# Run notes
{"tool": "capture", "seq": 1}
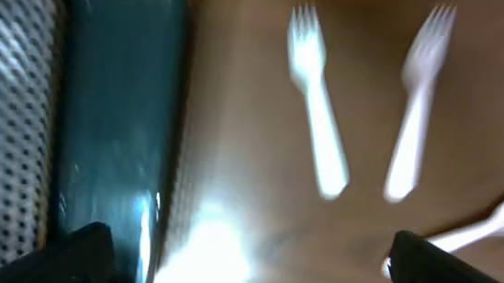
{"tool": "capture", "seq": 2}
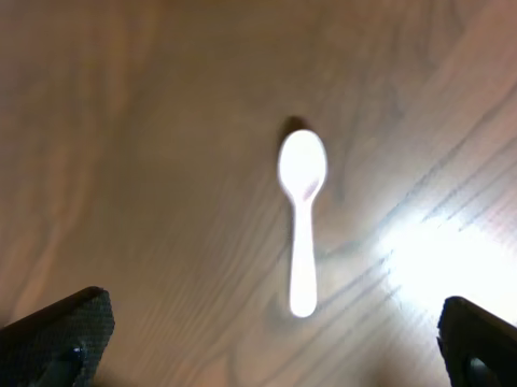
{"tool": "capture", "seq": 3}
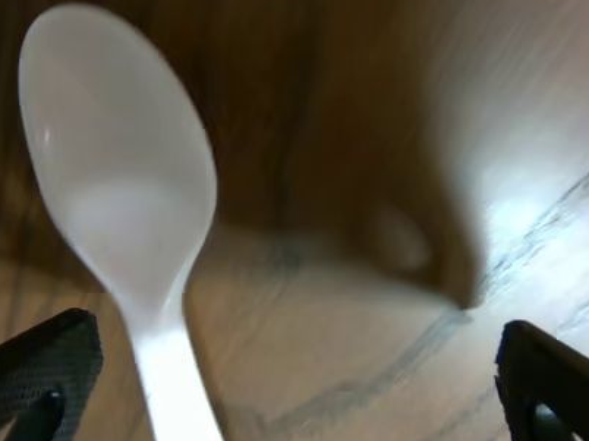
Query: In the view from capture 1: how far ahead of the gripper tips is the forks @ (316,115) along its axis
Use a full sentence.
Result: The forward offset of the forks @ (316,115) from the gripper's fingertips along the tool axis is 18.4cm.
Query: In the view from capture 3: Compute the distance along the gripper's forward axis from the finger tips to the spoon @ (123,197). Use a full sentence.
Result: The remaining forward travel before the fingers are even with the spoon @ (123,197) is 1.4cm.
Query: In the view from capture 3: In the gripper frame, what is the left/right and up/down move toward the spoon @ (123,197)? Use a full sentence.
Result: The sideways and vertical offset from the gripper's axis to the spoon @ (123,197) is 3.5cm left and 2.8cm up.
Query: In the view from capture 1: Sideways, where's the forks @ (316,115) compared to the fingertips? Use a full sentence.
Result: The left/right gap between the gripper fingers and the forks @ (316,115) measures 6.0cm right.
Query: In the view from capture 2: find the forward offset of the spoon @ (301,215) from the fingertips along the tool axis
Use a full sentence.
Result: The forward offset of the spoon @ (301,215) from the gripper's fingertips along the tool axis is 16.8cm.
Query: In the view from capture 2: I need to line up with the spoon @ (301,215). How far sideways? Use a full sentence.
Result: Laterally, the spoon @ (301,215) lies away from the gripper tips by 2.1cm right.
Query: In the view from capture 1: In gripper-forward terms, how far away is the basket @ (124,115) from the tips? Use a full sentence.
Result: The axial distance from the jaws to the basket @ (124,115) is 18.2cm.
